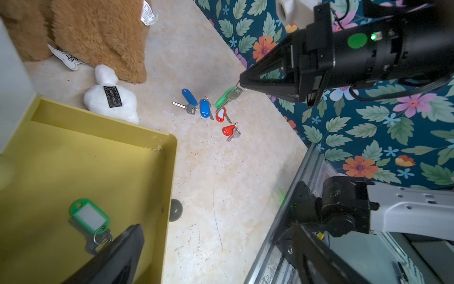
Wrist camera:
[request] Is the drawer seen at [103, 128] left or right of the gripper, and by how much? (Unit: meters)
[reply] left: 0.161 m
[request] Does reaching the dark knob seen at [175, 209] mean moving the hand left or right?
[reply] left
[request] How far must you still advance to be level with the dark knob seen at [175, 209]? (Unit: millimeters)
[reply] approximately 95 mm
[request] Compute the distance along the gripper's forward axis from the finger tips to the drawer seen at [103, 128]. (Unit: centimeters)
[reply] approximately 14.3 cm
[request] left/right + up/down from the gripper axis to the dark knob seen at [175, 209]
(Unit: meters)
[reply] left: 0.061 m, down: 0.087 m
